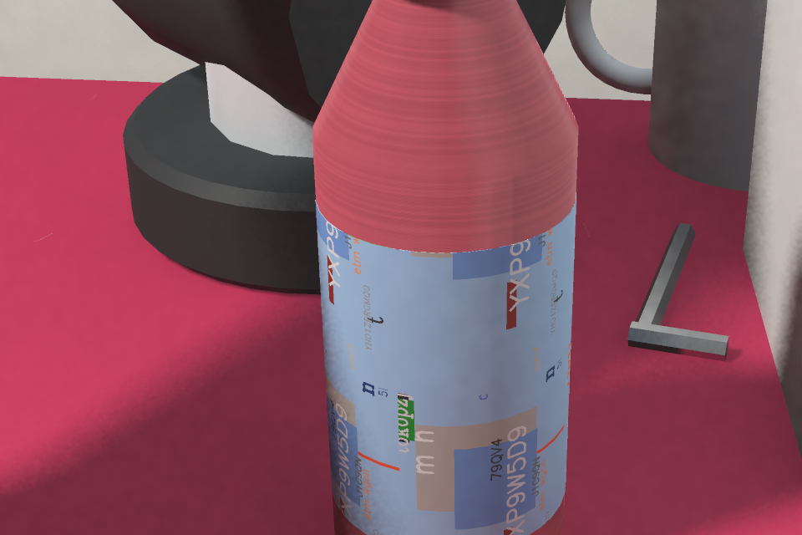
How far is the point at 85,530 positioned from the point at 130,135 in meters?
0.17

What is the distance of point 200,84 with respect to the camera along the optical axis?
1.735 feet

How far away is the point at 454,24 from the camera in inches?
11.16

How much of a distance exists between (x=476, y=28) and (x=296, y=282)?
186 millimetres

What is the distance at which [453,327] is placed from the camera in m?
0.30

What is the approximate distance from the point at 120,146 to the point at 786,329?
27.7 centimetres

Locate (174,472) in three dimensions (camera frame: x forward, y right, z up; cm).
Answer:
(38.2, -5.9, -5.3)

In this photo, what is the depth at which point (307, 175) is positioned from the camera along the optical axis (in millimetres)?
458

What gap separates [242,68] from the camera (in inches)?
17.89

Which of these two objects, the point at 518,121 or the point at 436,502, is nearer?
the point at 518,121

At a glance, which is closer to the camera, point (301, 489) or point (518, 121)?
point (518, 121)

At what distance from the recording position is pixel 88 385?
0.42 meters

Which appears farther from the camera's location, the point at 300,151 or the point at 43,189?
the point at 43,189

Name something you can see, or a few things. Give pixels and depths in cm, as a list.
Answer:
- hex key (658, 303): 44.0 cm

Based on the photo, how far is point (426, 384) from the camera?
307 millimetres

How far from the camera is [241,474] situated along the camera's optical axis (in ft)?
1.25

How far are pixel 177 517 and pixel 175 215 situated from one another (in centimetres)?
12.8

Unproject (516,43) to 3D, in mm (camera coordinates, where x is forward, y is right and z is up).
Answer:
(290, 23, 44)
